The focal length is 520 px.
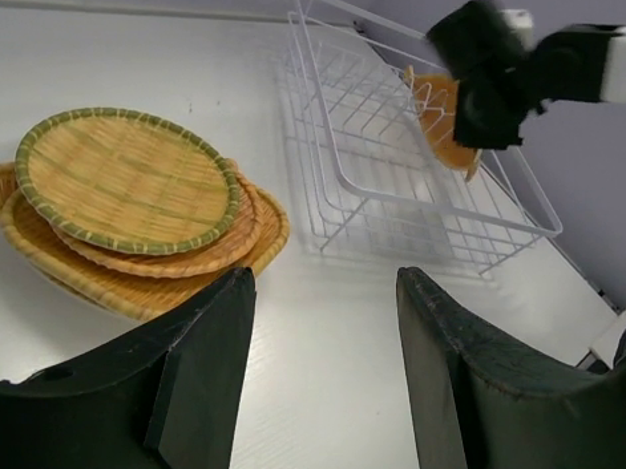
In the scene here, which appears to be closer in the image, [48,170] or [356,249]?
[48,170]

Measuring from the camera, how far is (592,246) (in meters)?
0.819

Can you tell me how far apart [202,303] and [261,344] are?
369 mm

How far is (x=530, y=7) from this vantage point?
80.2 cm

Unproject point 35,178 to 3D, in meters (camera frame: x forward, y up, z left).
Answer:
(0.402, 0.043, 0.209)

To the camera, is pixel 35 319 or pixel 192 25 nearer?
pixel 35 319

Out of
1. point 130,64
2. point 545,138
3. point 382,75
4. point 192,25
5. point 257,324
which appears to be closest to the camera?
point 257,324

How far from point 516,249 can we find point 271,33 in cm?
51.5

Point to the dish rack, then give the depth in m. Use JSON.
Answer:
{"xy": [367, 145], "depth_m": 0.756}

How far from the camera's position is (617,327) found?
0.728 metres

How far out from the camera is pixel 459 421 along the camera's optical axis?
71 millimetres

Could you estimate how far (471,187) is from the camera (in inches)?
31.81

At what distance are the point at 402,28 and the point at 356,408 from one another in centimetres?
77.0

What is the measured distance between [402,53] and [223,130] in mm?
468

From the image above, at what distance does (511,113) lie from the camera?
0.476 meters

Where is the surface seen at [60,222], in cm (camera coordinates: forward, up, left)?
(37.6, 0.9, 17.8)

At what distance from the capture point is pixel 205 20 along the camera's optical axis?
779mm

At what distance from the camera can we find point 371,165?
0.727m
